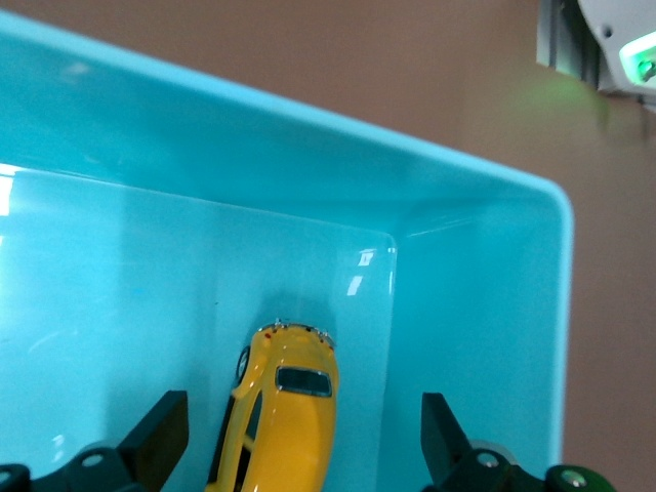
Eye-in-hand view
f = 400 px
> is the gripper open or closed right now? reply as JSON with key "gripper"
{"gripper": "open"}
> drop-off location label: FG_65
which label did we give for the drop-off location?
FG_65
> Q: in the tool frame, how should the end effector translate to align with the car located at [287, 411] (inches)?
The offset is 0.3 in to the left and 0.0 in down.
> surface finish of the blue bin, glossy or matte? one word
glossy
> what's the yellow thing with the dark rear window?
a toy car
